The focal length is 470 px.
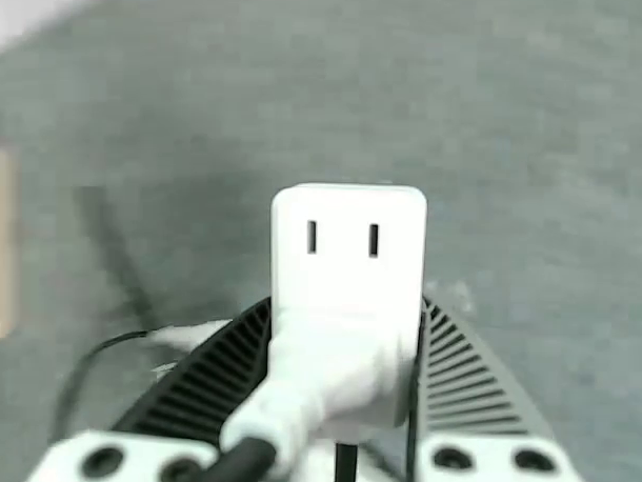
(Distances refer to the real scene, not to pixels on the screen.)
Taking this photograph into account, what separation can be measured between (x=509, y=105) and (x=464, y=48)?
0.035 meters

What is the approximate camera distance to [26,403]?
12.31 inches

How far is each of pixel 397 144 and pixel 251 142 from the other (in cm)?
8.3

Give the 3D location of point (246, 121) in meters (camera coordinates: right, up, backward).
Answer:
(-0.042, 0.067, -0.266)

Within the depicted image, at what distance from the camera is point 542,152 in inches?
8.31

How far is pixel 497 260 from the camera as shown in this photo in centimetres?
21.5

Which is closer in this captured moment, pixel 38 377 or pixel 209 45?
pixel 209 45

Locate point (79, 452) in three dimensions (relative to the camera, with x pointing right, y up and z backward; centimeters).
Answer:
(-3.7, -3.3, -7.4)

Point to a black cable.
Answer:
(236,463)

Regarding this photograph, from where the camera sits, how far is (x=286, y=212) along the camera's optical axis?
0.346 ft

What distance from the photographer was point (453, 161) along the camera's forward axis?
22.5 cm

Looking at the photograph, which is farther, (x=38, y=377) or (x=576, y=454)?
(x=38, y=377)

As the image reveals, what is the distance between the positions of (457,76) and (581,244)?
0.312ft

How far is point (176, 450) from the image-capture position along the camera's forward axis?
0.243 ft

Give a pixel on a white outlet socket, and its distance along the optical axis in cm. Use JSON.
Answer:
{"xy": [348, 258], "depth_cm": 10.4}

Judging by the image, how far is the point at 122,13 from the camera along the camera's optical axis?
0.984ft

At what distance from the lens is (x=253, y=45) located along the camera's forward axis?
0.874ft

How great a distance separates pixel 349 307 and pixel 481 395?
0.032m

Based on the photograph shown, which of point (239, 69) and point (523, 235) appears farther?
point (239, 69)
